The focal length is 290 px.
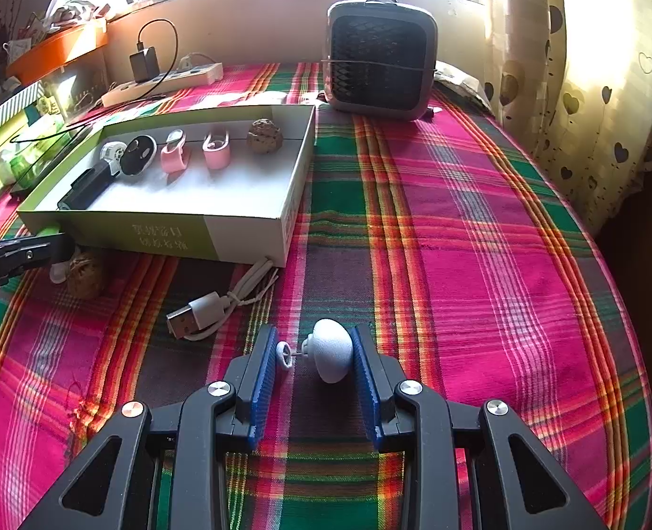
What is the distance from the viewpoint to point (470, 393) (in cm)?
11.4

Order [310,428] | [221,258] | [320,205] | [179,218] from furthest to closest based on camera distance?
[320,205], [221,258], [179,218], [310,428]

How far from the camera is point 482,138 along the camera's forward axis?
286 millimetres

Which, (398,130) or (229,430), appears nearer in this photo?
(229,430)

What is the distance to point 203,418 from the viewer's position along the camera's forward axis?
0.07 meters

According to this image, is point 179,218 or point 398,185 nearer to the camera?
point 179,218

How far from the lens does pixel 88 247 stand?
161mm

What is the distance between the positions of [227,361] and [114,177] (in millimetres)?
213

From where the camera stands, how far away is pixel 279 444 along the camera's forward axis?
0.332 feet

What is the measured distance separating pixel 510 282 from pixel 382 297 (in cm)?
8.7

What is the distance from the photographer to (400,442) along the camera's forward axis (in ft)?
0.22

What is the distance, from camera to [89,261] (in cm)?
12.8

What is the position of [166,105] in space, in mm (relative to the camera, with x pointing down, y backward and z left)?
(-236, -337, 233)

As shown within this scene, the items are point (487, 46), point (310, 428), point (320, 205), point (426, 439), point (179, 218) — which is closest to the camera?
point (426, 439)

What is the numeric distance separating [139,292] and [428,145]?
0.897 ft

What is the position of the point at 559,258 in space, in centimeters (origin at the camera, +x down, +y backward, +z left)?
(-0.4, -17.0, -17.9)

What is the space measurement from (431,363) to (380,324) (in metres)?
0.03

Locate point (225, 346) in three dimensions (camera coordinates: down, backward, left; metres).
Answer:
(0.039, -0.128, 0.047)

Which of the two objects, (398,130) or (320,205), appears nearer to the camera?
(320,205)

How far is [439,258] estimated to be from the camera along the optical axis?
16.6 cm

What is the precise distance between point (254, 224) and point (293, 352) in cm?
6.2

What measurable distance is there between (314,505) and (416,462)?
0.204 feet

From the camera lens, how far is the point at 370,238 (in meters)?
0.17
